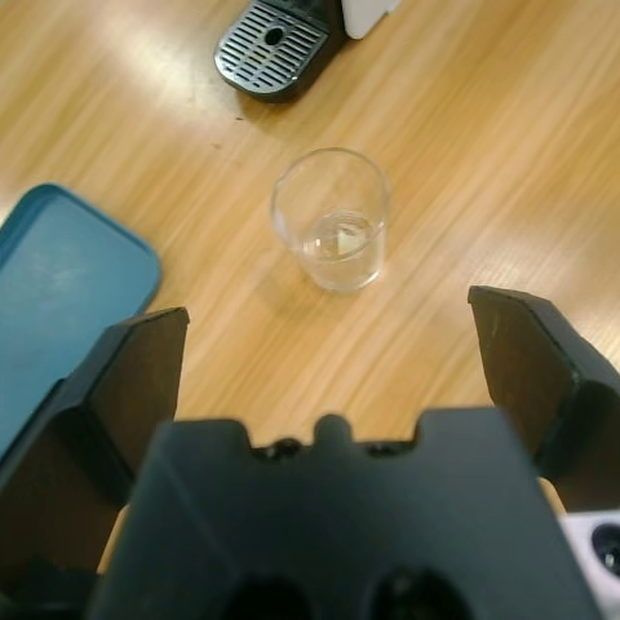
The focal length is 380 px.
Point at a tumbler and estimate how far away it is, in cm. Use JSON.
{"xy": [331, 233], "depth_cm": 31.5}
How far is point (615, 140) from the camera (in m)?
0.29
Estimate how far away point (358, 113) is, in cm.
32.7
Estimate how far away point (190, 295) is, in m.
0.33
